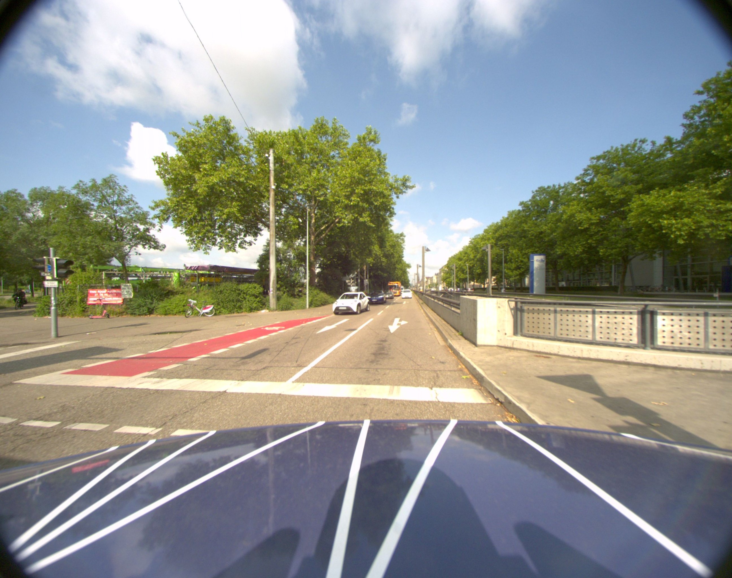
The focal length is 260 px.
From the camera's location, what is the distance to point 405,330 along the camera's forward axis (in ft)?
40.9

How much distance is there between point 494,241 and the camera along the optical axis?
55.5m

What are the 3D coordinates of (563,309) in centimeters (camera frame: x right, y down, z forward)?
(1238, 111, 1622)

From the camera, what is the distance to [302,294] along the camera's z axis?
2332 centimetres

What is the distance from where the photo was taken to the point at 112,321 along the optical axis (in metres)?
15.0

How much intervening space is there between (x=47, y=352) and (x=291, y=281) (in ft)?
46.6

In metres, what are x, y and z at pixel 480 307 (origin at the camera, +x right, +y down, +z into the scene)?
(15.66, 2.18, 35.58)

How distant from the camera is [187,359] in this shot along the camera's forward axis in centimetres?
687

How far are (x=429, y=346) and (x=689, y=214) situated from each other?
66.9 feet

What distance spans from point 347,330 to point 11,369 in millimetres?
9257

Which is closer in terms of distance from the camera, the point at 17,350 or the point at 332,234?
the point at 17,350

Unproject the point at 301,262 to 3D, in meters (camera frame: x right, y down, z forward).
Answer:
(-5.87, -2.61, 22.87)

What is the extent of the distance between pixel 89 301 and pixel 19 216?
8559mm

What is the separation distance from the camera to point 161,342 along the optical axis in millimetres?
9653

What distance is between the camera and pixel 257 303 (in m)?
18.3

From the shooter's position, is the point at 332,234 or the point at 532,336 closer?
the point at 532,336

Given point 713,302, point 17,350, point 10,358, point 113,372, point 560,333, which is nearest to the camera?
point 560,333

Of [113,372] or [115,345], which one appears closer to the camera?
[113,372]

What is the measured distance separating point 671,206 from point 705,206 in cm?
148

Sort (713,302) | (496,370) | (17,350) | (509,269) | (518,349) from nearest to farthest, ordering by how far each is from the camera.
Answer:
1. (518,349)
2. (496,370)
3. (17,350)
4. (713,302)
5. (509,269)

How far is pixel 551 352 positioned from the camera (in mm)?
3806

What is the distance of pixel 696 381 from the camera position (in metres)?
2.99

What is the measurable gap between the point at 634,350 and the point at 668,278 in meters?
63.4
